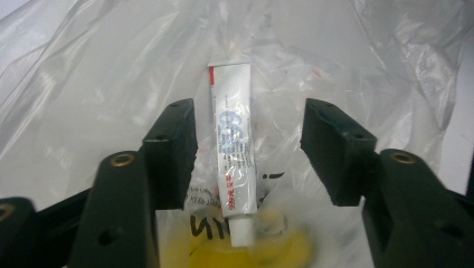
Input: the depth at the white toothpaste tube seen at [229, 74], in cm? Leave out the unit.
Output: 19
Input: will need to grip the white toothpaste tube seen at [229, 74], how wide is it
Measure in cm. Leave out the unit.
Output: 2
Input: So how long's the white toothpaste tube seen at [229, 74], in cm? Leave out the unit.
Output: 13
